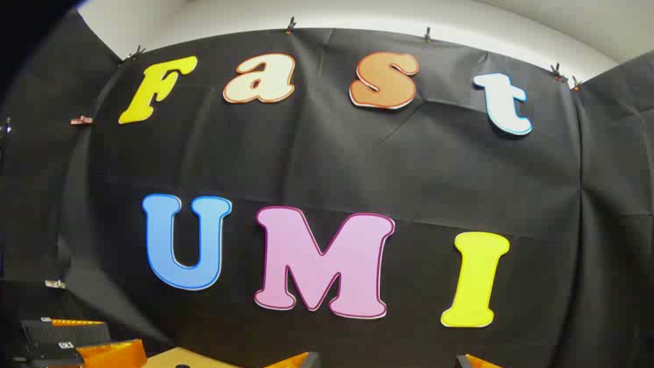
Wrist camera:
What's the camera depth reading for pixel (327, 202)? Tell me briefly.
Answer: Roughly 0.73 metres from the viewpoint.
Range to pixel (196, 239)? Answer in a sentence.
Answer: The camera is 0.75 metres from pixel (196, 239).
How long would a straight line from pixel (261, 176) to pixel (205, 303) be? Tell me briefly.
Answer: 0.46 metres
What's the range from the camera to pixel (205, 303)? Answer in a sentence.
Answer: The depth is 0.73 metres.
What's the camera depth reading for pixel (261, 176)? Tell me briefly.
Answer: 0.78 metres from the camera.
